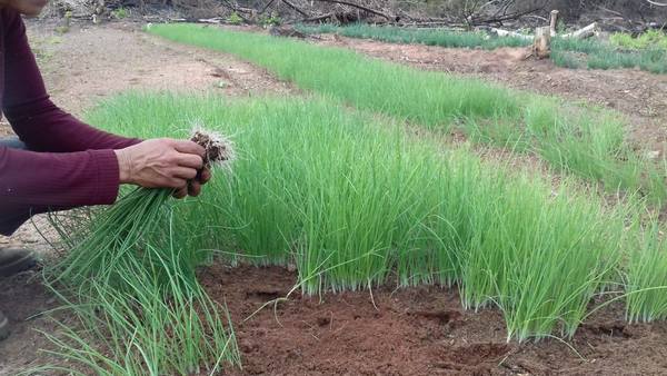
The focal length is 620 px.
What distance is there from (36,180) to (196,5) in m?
18.6

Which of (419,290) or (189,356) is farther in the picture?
(419,290)

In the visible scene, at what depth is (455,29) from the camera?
14117mm

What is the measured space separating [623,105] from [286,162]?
4284 mm

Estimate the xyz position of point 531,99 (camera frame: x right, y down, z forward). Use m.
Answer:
(1.38, -0.62, 4.33)

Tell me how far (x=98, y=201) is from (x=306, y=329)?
0.57 meters

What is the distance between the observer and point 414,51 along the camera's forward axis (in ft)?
31.6

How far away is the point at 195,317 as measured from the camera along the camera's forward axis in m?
1.31

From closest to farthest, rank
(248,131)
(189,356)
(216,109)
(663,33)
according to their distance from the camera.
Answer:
(189,356), (248,131), (216,109), (663,33)

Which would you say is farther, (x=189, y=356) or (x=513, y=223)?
(x=513, y=223)

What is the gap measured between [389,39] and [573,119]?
7.47m

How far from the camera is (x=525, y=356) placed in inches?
54.0

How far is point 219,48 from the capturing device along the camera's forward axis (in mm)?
9156

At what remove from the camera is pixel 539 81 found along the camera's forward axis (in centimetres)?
672

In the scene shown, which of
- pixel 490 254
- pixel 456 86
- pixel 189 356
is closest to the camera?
pixel 189 356

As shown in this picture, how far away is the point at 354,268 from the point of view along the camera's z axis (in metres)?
1.67

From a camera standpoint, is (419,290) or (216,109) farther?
(216,109)

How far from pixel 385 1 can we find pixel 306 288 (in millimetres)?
17045

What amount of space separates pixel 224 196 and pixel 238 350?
1.95ft

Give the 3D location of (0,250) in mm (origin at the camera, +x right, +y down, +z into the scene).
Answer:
(-1010, 190, 1883)

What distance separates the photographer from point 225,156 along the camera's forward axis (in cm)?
156

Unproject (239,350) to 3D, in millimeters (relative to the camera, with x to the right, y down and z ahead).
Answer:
(-208, 360, 1372)

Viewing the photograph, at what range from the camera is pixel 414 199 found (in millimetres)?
1787
